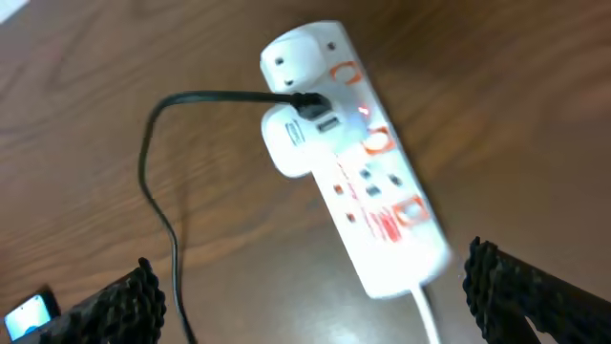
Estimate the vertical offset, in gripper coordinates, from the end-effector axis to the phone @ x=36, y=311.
8.3 in down
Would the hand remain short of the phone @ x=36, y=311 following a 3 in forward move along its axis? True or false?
true
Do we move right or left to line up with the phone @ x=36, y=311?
left
